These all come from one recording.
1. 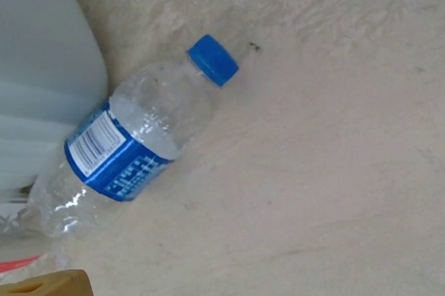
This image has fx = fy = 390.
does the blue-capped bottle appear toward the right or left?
left
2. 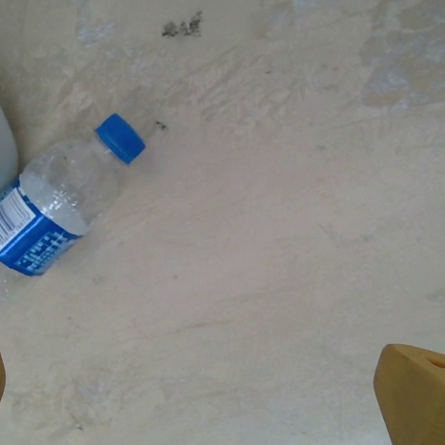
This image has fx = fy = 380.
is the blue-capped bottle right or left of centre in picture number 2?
left
